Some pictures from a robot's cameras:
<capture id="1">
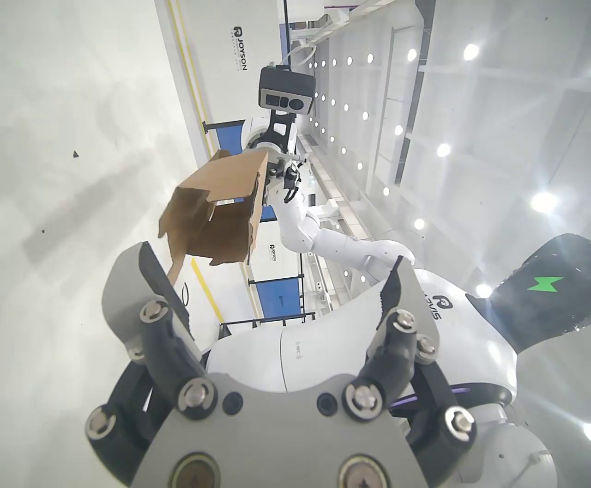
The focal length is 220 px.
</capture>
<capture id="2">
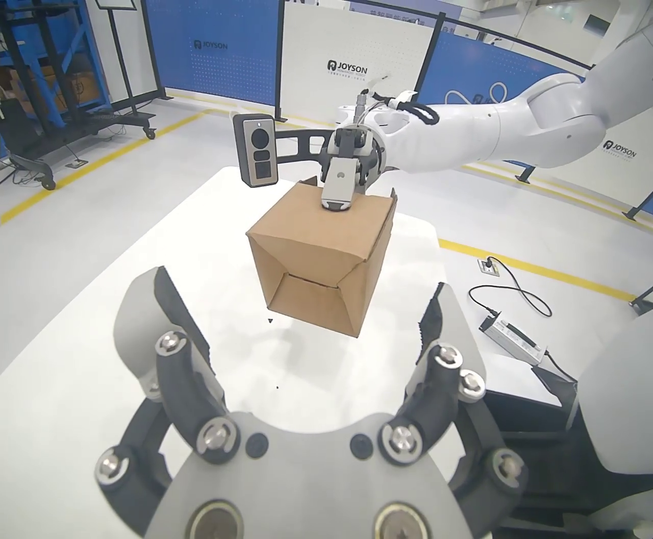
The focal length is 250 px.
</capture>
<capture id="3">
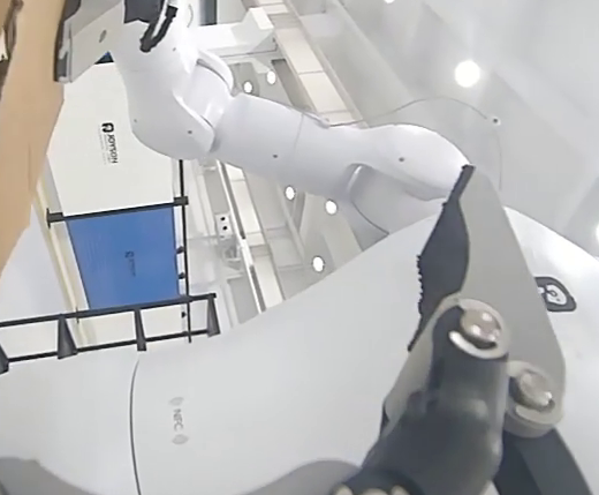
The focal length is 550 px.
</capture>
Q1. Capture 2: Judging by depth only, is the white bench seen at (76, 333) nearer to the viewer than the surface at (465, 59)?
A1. yes

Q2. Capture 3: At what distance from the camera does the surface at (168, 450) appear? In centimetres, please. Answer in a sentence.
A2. From the lens, the surface at (168, 450) is about 45.8 centimetres away.

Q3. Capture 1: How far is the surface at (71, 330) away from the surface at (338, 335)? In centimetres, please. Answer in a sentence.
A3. The surface at (71, 330) and the surface at (338, 335) are 43.3 centimetres apart.

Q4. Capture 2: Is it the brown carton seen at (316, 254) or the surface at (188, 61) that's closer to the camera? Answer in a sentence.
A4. Comparing how far the brown carton seen at (316, 254) and the surface at (188, 61) are from the camera, the nearer is the brown carton seen at (316, 254).

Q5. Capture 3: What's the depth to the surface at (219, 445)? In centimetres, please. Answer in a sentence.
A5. The surface at (219, 445) has a depth from the camera of 45.8 centimetres.

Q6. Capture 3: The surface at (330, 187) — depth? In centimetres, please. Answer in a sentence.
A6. Relative to the camera, the surface at (330, 187) sits at a depth of 65.9 centimetres.

